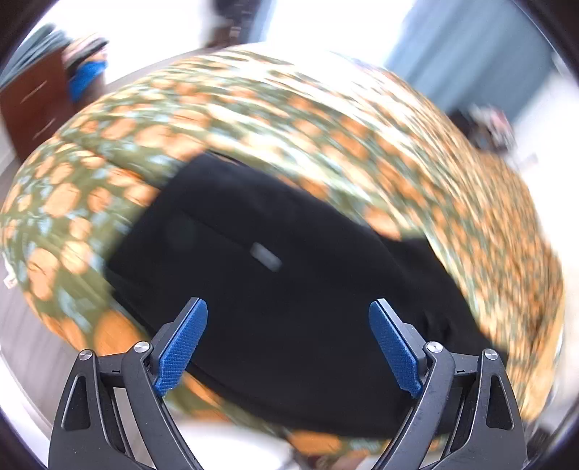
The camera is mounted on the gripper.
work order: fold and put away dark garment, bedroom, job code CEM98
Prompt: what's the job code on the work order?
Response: the job code is CEM98.

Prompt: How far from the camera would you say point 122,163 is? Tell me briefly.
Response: Roughly 210 mm.

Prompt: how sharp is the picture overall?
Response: blurry, with motion streaks

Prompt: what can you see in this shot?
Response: dark clothing, a patterned bed cover, blue-tipped gripper fingers, floor

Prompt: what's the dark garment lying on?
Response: it's lying on a bed with a green and orange patterned cover.

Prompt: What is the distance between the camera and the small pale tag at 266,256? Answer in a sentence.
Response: It's 195 mm away.

